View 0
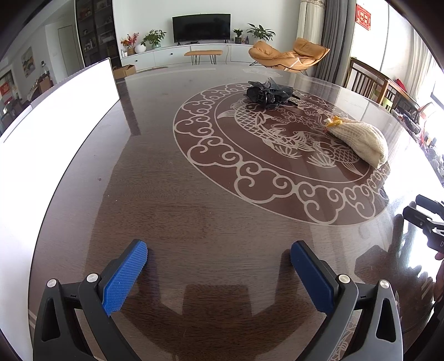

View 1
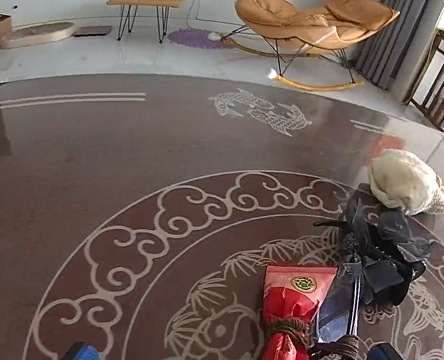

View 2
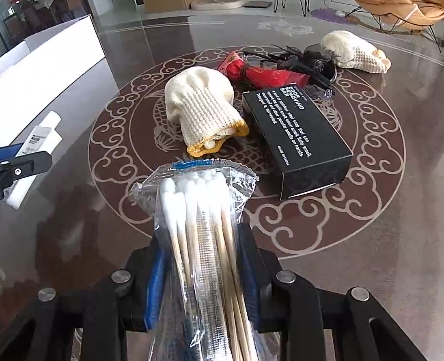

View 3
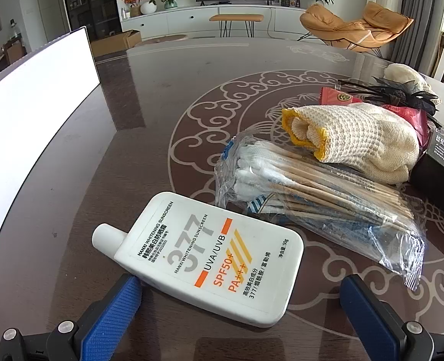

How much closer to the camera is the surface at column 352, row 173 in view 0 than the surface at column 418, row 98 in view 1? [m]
1.905 m
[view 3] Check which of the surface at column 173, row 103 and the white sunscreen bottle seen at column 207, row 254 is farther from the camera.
the surface at column 173, row 103
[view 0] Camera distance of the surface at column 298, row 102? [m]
approx. 0.268 m
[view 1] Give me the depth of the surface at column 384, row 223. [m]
approx. 0.203 m
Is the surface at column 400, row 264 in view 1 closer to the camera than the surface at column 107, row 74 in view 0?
yes
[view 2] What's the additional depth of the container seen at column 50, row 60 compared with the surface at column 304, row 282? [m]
approx. 0.253 m
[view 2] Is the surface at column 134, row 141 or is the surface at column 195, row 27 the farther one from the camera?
the surface at column 195, row 27
